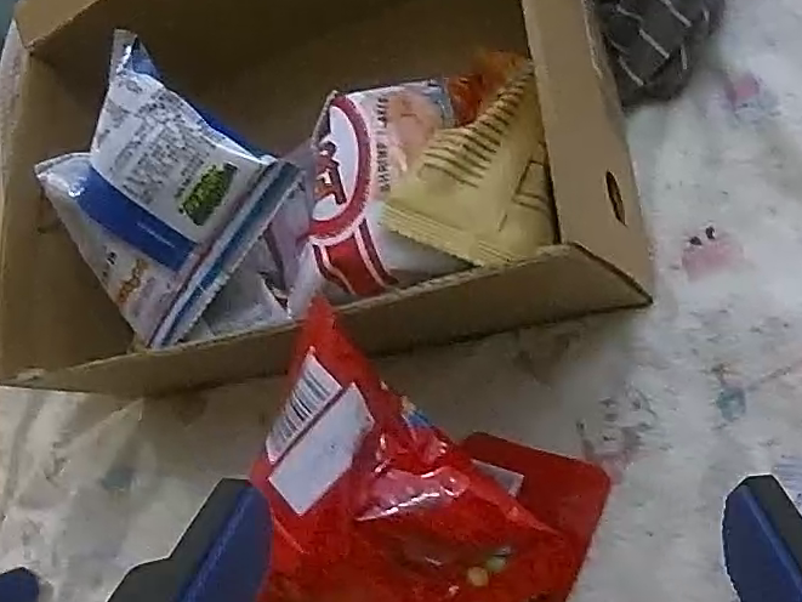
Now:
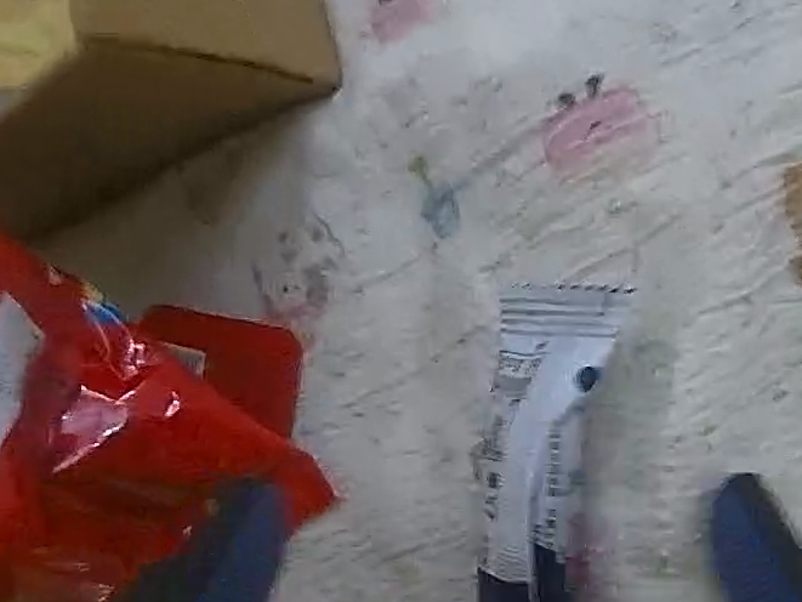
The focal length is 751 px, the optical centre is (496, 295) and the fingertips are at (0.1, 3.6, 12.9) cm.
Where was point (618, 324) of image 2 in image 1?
out of view
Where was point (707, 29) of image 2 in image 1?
out of view
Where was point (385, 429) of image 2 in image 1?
[667, 545]
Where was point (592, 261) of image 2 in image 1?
out of view
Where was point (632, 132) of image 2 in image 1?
out of view
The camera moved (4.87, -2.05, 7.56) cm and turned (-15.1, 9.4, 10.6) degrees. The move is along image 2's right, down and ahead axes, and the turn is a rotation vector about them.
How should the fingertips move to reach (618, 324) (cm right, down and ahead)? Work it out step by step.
Same point in image 1: out of view, so can't triangulate
Estimated depth ≈ 13.6 cm
Right of the camera = (x - centre x) * depth / focal length = (618 - 496) * 13.6 / 751 = 2.2 cm
Down from the camera = (y - centre y) * depth / focal length = (324 - 295) * 13.6 / 751 = 0.5 cm
Offset = (right, down, depth) - fingertips = (2.2, 0.5, 13.6) - (0.1, 3.6, 12.9) = (2.1, -3.1, 0.7) cm
Would the fingertips close on that exact spot? no
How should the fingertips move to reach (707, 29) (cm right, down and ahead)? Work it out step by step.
Same point in image 1: out of view, so can't triangulate
Estimated depth ≈ 14.6 cm
Right of the camera ≈ 4.4 cm
Down from the camera ≈ -5.6 cm
Offset = (right, down, depth) - fingertips = (4.4, -5.6, 14.6) - (0.1, 3.6, 12.9) = (4.3, -9.2, 1.7) cm
Would the fingertips close on that exact spot? no
